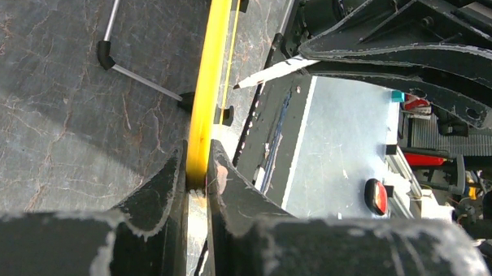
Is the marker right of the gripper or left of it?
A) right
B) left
A) right
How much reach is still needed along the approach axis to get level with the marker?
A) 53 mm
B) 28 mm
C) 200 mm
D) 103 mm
D) 103 mm
